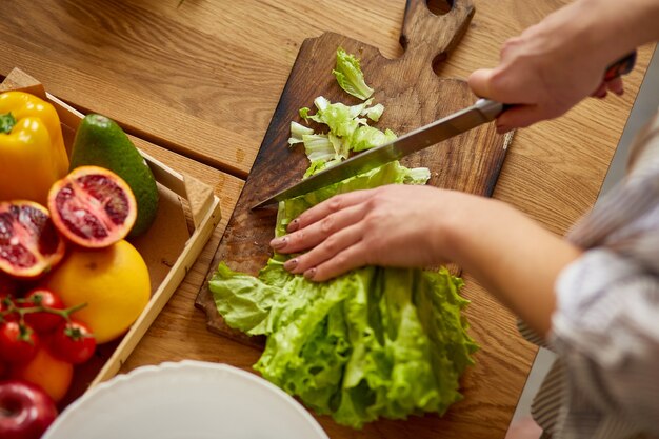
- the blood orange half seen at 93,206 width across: 70mm
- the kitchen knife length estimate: 330mm
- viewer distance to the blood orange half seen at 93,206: 852mm
